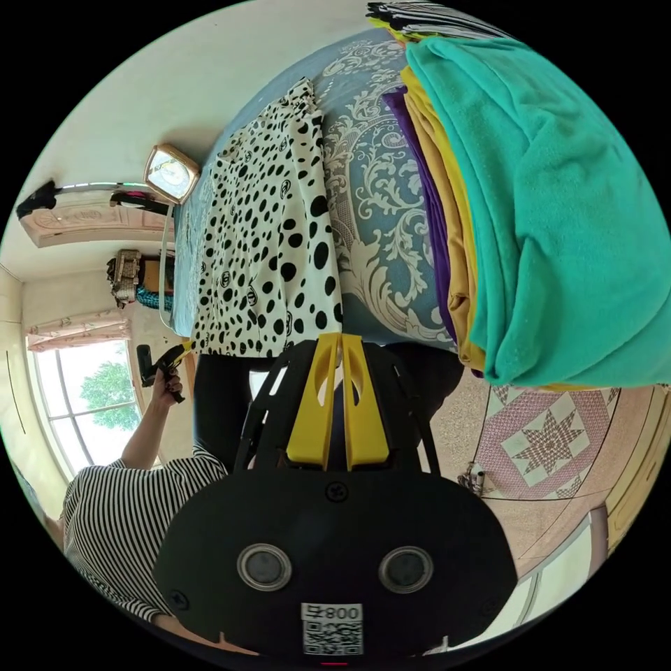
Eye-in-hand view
Of the point at 462,219 and the point at 509,284, which lies nearer to the camera? The point at 509,284 is in front.
With the shirt near 265,244 as zero, what's the depth of the point at 228,393? It's 0.211 m farther away.
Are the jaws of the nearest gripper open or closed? Closed, or very nearly so
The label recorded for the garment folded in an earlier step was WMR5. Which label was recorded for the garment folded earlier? WMR5
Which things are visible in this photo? Spotted fabric, stacked folded cloth, a patterned bed covering, a window, a person and grippers
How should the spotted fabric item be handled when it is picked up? Grasp it gently by an edge and avoid creasing it
